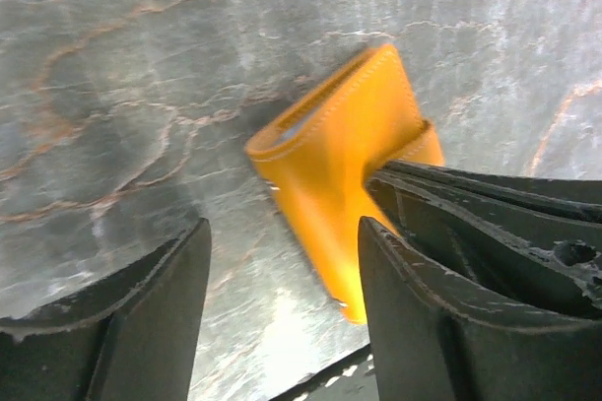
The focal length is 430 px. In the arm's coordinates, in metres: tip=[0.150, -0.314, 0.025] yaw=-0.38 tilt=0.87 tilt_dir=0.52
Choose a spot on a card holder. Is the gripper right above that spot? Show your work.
Card holder: pixel (355, 127)
Where the gripper would land: (253, 214)
Error right in the image ~ 0.036 m
Error up in the image ~ 0.033 m
Image right, in the arm's axes = (cos(yaw), sin(yaw)) = (cos(-0.38), sin(-0.38)) = (0.929, -0.371)
Image up, in the arm's axes = (-sin(yaw), cos(yaw)) = (0.371, 0.929)
Move = error right * image right + error up * image up = 0.036 * (0.929, -0.371) + 0.033 * (0.371, 0.929) = (0.046, 0.017) m
New position = tip + move = (0.150, -0.314) + (0.046, 0.017) = (0.196, -0.297) m
Distance to move = sqrt(0.046**2 + 0.017**2) = 0.049 m
Lined up (within 0.02 m)? 0.049 >= 0.02, so no
